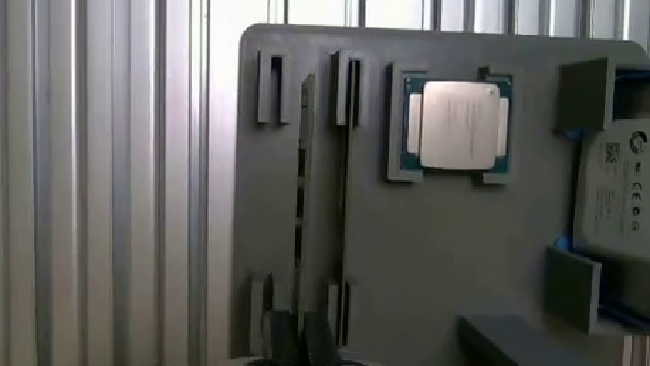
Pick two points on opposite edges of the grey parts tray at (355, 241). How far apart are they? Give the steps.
Physical span ≈ 17.1 cm
Edge pixels: (236, 199), (569, 215)
Span in pixels = √((569 - 236)² + (215 - 199)²) = 333 px
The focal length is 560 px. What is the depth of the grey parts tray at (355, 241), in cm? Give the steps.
Distance = focal length · physical span / span in pixels = 560 · 17.1 / 333 = 28.8 cm
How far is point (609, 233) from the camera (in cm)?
25.4
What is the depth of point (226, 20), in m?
0.282
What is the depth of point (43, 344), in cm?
28.7
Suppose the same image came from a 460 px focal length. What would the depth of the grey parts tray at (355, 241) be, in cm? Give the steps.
Distance = focal length · physical span / span in pixels = 460 · 17.1 / 333 = 23.6 cm
